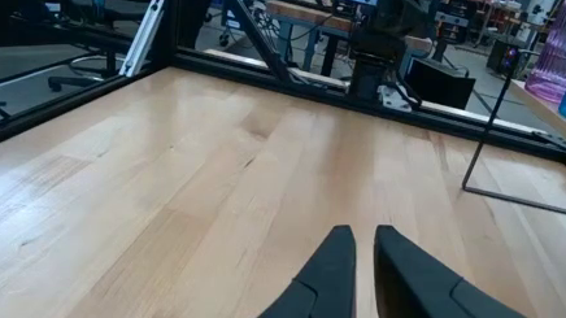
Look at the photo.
How far away from the viewer does point (374, 39) sit?

Seen from the camera, point (374, 39) lies at a depth of 674 mm.

Q: distance between point (374, 39) and point (419, 25)?

The straight-line distance between point (374, 39) and point (419, 25) is 204 mm.

From this vantage point, how far off is point (203, 290)?

Point (203, 290) sits 297 mm from the camera.

Give me the range from the camera to point (242, 201).

The camera depth at point (242, 201) is 413 mm.

how far point (203, 290) from point (242, 201)

A string stretched from point (203, 290) to point (242, 201) would measure 127 mm.

How far is point (551, 90) away from point (535, 157)?

Point (551, 90) and point (535, 157) sit about 351 mm from each other.

Looking at this photo, what's the depth of point (535, 157)?

In camera coordinates, point (535, 157) has a depth of 691 mm.

